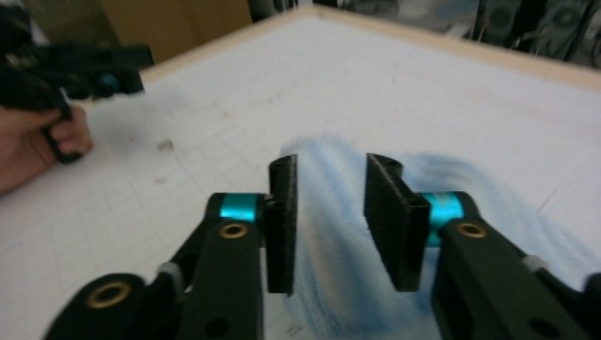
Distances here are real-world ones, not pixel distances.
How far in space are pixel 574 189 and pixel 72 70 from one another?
0.43 m

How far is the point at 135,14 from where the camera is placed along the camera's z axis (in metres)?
0.94

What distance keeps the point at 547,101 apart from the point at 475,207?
28.9 cm

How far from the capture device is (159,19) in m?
0.97

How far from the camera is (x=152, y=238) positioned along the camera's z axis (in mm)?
241

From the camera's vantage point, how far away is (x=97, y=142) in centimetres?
35.7

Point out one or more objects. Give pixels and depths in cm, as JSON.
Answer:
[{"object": "cloth", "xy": [427, 176], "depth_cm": 24.3}]

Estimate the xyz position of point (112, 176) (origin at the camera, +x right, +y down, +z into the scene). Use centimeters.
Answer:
(-18.7, 0.7, 30.6)

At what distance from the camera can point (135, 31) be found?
0.96 metres

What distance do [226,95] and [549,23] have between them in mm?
1539

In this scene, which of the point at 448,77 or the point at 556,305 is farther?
the point at 448,77

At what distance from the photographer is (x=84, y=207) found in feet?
0.92

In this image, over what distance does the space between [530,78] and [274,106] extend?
0.27 m

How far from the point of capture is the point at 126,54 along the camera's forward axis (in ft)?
1.03

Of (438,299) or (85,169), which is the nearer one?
(438,299)

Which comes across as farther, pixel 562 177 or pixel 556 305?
pixel 562 177

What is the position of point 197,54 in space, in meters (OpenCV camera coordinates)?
(-0.168, -0.190, 0.505)

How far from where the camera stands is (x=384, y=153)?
0.882ft
